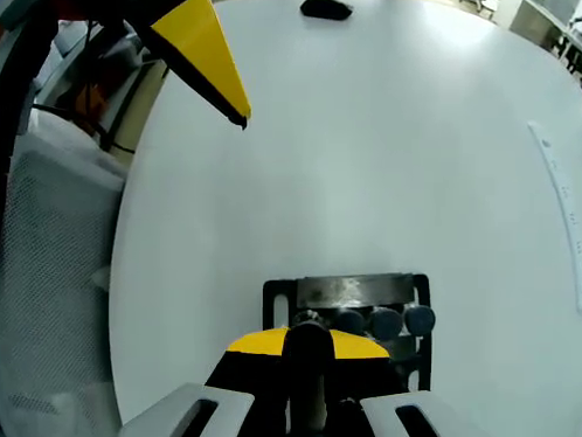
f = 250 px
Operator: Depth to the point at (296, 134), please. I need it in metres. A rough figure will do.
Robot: 0.24 metres
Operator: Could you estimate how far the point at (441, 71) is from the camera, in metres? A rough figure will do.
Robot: 0.27 metres
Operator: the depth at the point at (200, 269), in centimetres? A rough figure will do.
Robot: 21 centimetres
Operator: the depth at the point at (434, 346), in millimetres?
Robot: 165 millimetres
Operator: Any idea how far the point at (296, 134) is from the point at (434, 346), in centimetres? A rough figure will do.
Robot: 24 centimetres
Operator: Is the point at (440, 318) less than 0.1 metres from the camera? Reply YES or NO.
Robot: NO
